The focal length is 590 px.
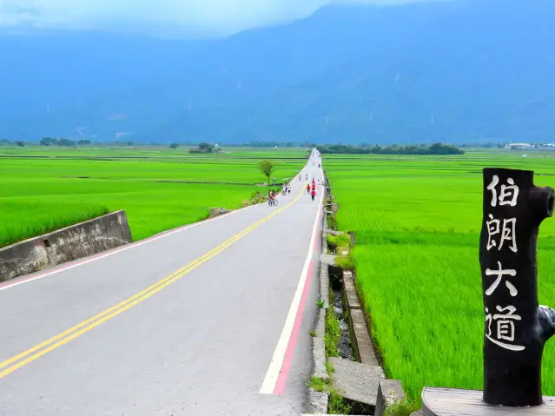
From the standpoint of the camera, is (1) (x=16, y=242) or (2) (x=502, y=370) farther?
(1) (x=16, y=242)

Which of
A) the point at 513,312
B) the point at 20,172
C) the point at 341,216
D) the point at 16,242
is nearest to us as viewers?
the point at 513,312

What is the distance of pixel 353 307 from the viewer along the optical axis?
38.2 feet

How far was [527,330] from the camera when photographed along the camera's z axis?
470 cm

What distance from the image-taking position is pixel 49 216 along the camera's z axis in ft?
54.7

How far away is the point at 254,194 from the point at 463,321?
41634 mm

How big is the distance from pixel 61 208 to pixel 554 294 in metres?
14.5

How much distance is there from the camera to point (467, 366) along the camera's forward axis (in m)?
7.01

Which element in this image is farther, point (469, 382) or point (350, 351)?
point (350, 351)

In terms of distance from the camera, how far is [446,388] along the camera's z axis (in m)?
5.15

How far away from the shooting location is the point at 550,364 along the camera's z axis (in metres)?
7.20

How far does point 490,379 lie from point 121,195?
1676 inches

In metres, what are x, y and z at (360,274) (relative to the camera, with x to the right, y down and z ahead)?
(2.01, 1.63, 14.38)

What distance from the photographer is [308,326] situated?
9.95 metres

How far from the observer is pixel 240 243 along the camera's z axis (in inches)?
805

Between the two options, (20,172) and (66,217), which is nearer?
(66,217)

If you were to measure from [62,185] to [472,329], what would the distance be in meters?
49.9

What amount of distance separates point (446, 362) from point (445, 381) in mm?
770

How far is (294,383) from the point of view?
23.6ft

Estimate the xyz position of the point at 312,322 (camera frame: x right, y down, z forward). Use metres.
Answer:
(0.60, 1.99, 10.29)

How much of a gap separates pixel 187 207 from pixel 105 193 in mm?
13404

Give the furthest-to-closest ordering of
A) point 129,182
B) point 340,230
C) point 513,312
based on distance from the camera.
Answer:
point 129,182 > point 340,230 > point 513,312

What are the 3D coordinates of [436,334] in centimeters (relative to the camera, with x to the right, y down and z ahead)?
(233, 186, 867)
